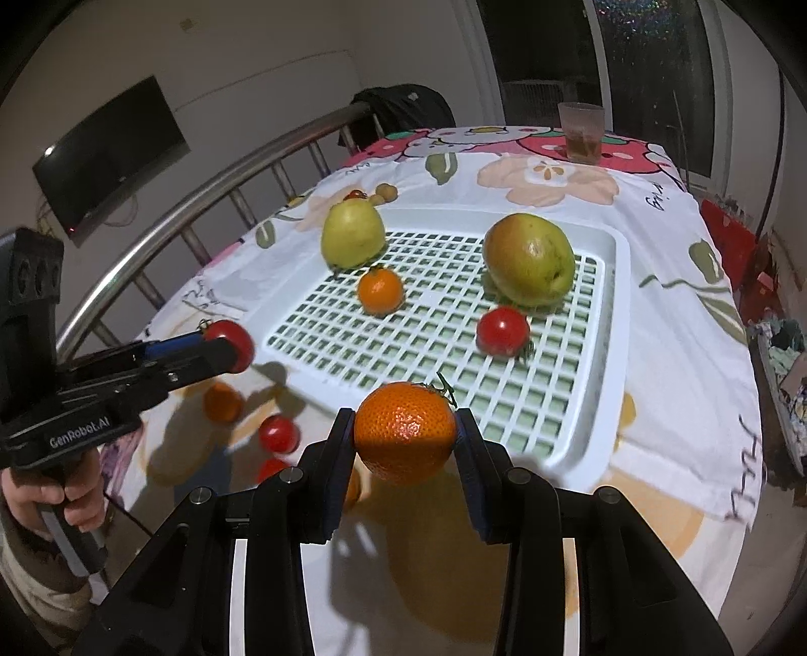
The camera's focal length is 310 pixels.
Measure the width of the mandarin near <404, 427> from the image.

roughly 1.4 inches

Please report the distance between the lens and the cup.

roughly 14.1 inches

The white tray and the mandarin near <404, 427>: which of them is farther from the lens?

the white tray

